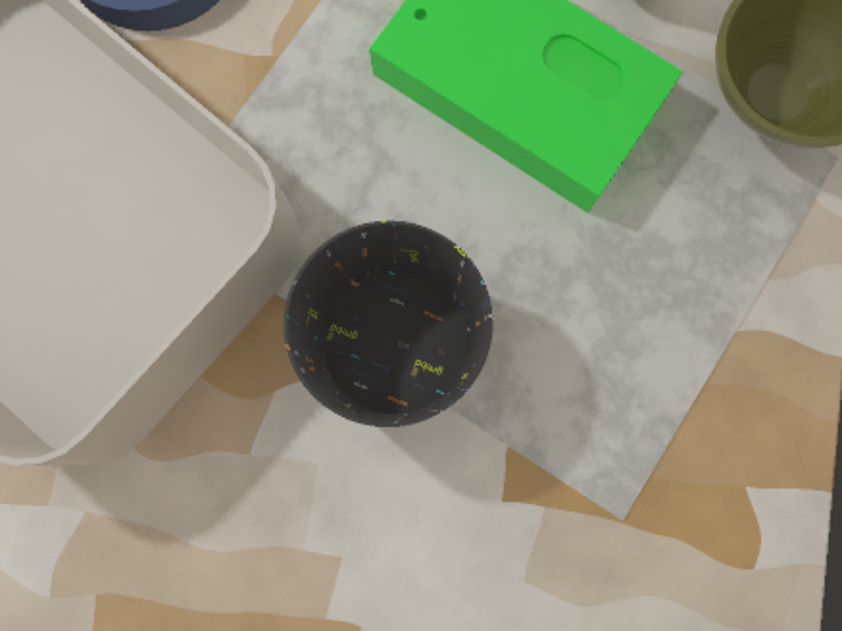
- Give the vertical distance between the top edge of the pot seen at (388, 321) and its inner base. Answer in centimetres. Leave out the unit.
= 6.9
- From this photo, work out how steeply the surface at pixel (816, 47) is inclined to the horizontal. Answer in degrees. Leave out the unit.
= 48
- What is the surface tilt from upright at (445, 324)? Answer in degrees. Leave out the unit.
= 90
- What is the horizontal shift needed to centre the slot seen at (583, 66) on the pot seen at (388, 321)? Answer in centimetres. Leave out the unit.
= 19.0
